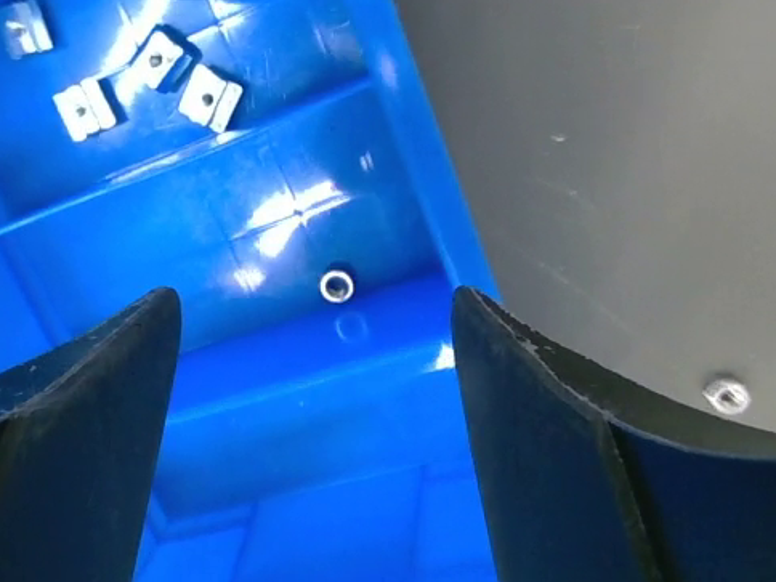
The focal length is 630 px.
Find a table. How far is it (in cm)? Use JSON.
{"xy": [619, 64], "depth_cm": 22.2}
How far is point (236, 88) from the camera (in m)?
0.235
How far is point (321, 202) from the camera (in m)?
0.248
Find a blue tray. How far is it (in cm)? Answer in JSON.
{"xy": [371, 32], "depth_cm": 15.1}
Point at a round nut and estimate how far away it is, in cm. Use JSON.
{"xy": [335, 287], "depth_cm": 25.7}
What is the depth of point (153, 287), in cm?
27.0
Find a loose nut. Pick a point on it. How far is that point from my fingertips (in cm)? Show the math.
Where the fingertips would meet: at (314, 299), depth: about 14.9 cm
Loose nut: at (728, 393), depth: about 24.7 cm
Forward = object depth - fingertip depth = 24.7 - 14.9 = 9.8 cm
Right of the fingertips: about 16.2 cm
Down from the fingertips: about 5.1 cm
Straight-line distance = sqrt(forward^2 + right^2 + down^2) = sqrt(9.8^2 + 16.2^2 + 5.1^2) = 19.6 cm
